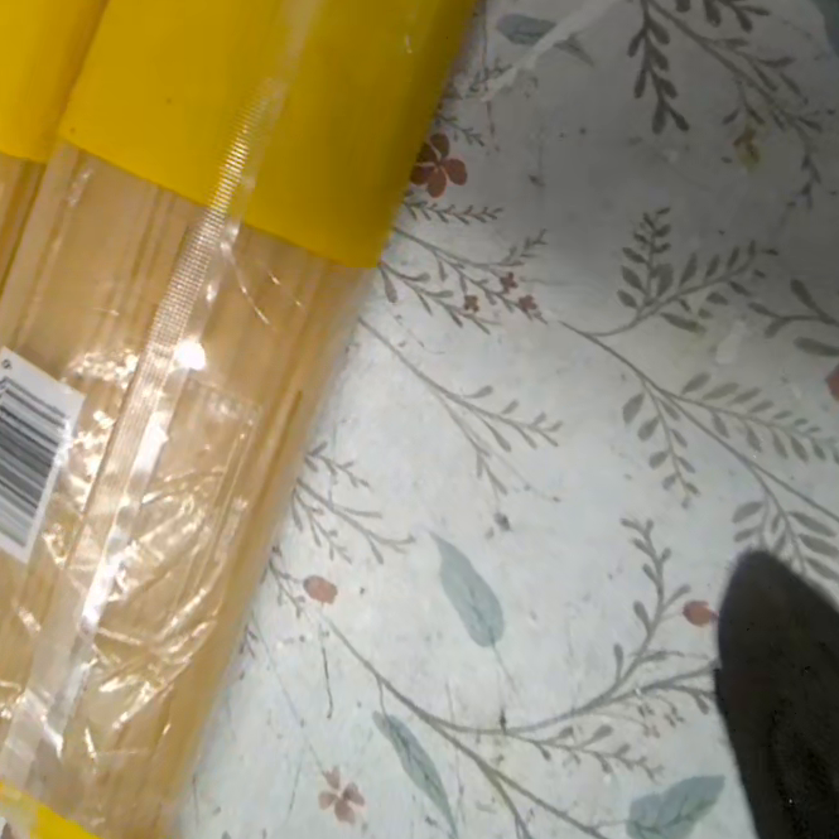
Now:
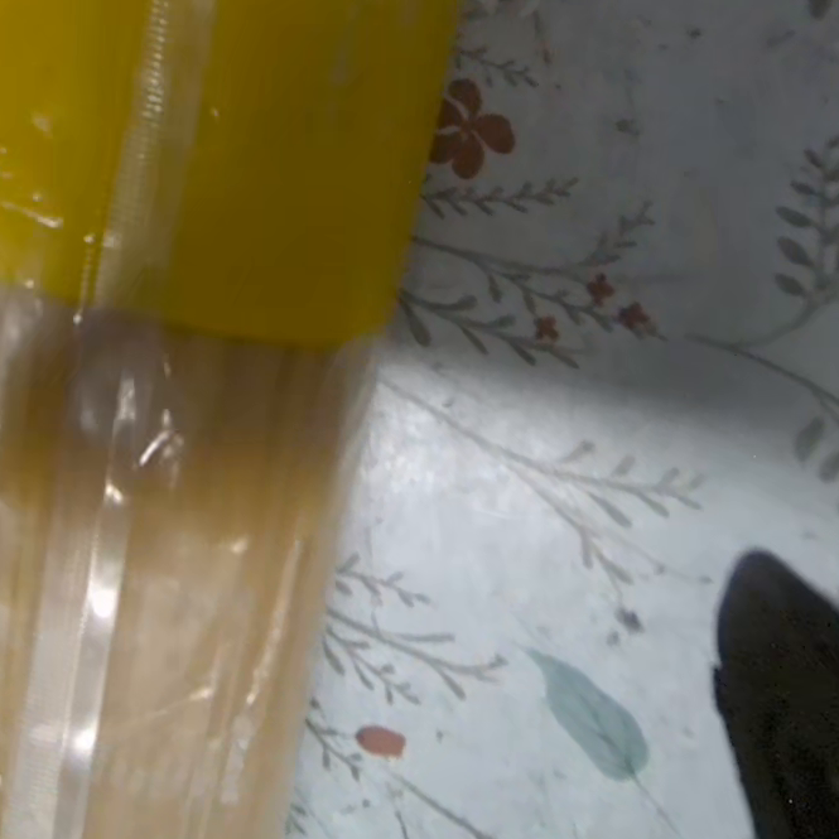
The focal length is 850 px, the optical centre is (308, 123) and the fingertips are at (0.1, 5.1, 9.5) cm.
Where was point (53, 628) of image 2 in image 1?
[135, 409]
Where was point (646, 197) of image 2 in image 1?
[543, 227]
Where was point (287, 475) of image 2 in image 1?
[296, 339]
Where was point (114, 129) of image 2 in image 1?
[238, 106]
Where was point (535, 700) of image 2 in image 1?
[431, 573]
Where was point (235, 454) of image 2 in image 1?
[268, 315]
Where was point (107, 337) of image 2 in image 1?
[210, 226]
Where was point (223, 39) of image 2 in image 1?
[304, 67]
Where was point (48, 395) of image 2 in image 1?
[166, 258]
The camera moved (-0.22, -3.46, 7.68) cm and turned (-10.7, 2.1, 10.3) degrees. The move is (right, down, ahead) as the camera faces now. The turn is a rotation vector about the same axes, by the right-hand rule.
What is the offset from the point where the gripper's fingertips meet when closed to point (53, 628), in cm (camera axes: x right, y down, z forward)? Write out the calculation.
Same point in image 1: (135, 409)
Lens distortion: small
Without the rotation = (135, 409) rotated by (10.7, -2.1, -10.3) degrees = (149, 271)
Shift in y = 271 - 628 = -357 px
Pixels from centre = 271 - 123 = 148 px
Depth = (focal length * move down - pixels from centre * move ahead) / shift = (850 * (-3.46) - 148 * 7.68) / (-357) = (-2941 - 1136.64) / (-357) = -4077.64 / (-357) = 11.4 cm
Right of the camera ~ -3.4 cm
Down from the camera ~ 6.3 cm
Offset = (right, down, depth) - fingertips = (-3.4, 6.3, 11.4) - (0.1, 5.1, 9.5) = (-3.5, 1.2, 1.9) cm
Is that point where the fingertips would close? no
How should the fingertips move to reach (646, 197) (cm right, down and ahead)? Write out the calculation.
Same point in image 1: (543, 227)
Lens distortion: small
Without the rotation = (543, 227) rotated by (10.7, -2.1, -10.3) degrees = (510, 28)
Shift in y = 28 - 197 = -169 px
Pixels from centre = 28 - 123 = -95 px
Depth = (focal length * move down - pixels from centre * move ahead) / shift = (850 * (-3.46) - (-95) * 7.68) / (-169) = (-2941 - (-729.6)) / (-169) = -2211.4 / (-169) = 13.1 cm
Right of the camera = (x - centre x) * depth / focal length = (646 - 308) * 13.1 / 850 = 5.2 cm
Down from the camera = (y - centre y) * depth / focal length = (197 - 123) * 13.1 / 850 = 1.1 cm
Offset = (right, down, depth) - fingertips = (5.2, 1.1, 13.1) - (0.1, 5.1, 9.5) = (5.1, -4.0, 3.6) cm
Is that point where the fingertips would close? no
